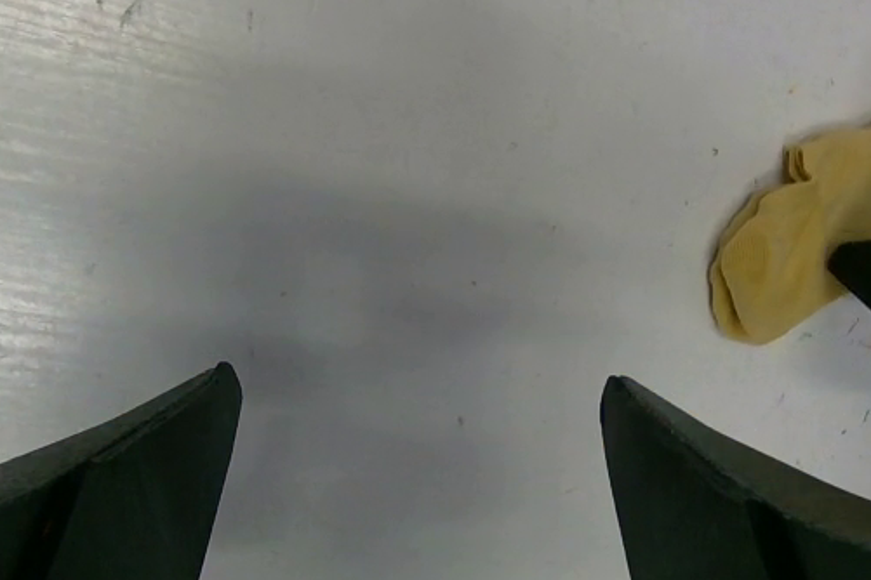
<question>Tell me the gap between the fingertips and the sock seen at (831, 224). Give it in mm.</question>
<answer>213</answer>
